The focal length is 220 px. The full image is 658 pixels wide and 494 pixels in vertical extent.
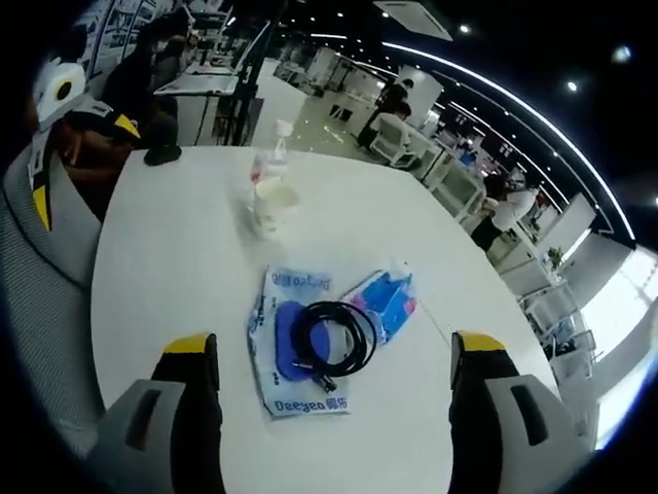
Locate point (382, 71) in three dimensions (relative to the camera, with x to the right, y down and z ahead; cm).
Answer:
(145.2, -496.7, 473.5)

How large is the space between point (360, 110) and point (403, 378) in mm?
4990

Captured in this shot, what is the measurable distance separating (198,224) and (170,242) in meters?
0.06

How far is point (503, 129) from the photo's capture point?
3797 mm

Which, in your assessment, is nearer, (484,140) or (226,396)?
(226,396)

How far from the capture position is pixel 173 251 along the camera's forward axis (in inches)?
10.45

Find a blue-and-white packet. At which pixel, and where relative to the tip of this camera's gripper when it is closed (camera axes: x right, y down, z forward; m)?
[298, 355], offset (-0.054, 0.084, 0.114)

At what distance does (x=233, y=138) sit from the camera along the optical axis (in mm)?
772

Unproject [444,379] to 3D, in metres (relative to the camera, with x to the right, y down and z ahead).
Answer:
(0.205, 0.250, 0.301)

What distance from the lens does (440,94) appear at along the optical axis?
4.68 meters

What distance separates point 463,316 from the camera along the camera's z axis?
443mm

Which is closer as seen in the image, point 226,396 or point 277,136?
point 226,396

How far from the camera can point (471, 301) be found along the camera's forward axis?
502mm

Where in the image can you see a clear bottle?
(270,164)

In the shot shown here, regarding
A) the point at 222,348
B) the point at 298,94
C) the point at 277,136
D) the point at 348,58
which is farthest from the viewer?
the point at 348,58

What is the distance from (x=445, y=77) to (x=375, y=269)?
6328 mm

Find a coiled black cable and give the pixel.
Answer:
(334, 340)

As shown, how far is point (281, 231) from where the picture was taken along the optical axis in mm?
393

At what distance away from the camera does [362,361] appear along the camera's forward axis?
0.841ft

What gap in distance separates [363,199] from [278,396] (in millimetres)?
538
